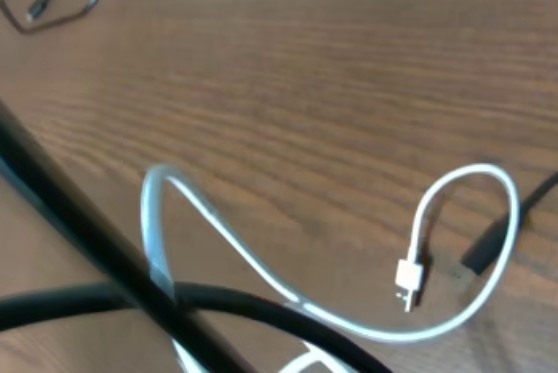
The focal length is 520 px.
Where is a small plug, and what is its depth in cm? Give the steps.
Pixel: (411, 269)
Edges: (404, 311), (411, 260)
Span in the image = √((411 - 404)² + (311 - 260)²) = 51 px
True span ≈ 2.8 cm
Depth = focal length × true span / span in the image = 520 × 2.8 / 51 = 28.5 cm
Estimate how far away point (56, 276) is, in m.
0.47
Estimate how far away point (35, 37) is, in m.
0.56
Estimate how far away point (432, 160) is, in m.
0.28
